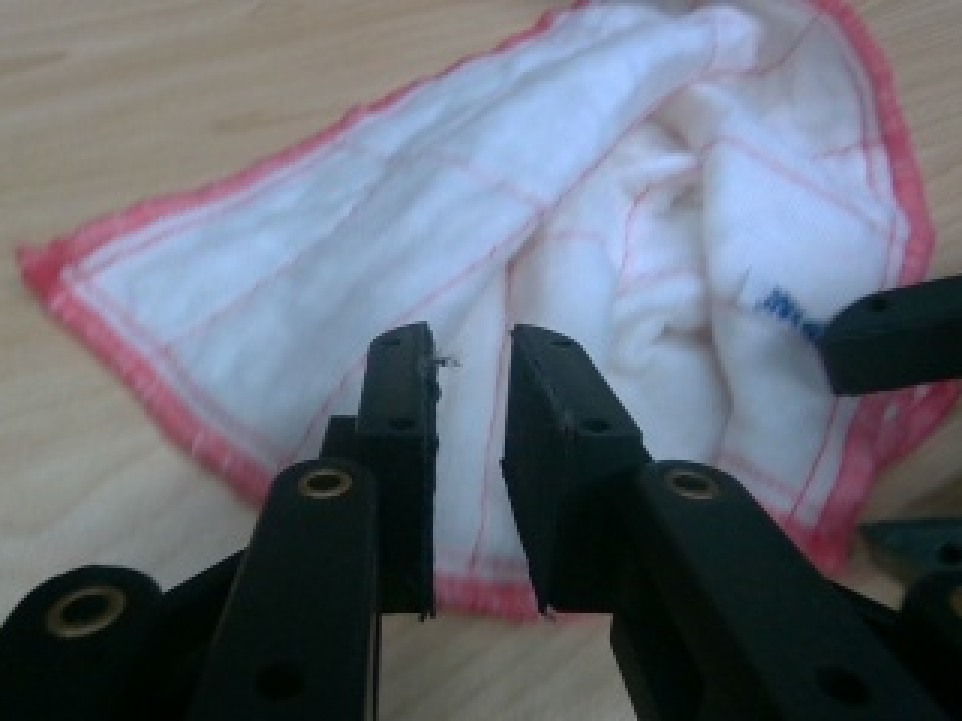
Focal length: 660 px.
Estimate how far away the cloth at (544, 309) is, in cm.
16.6
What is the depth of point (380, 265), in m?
0.154
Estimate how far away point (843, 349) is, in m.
0.126
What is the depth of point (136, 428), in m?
0.148
